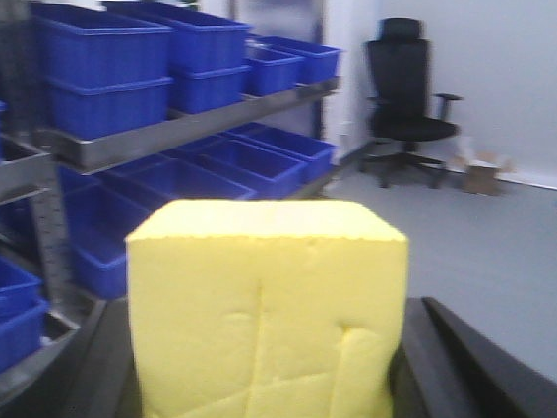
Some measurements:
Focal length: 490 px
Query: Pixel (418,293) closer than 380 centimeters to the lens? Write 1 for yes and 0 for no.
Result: 1
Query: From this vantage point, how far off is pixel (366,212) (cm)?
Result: About 10.6 centimeters.
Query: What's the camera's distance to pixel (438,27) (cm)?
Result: About 334.6 centimeters.
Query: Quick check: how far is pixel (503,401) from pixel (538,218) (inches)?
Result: About 121.2 inches.
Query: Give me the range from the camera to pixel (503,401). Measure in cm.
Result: About 7.4 centimeters.
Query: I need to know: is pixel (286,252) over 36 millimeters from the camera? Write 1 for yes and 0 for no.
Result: 1
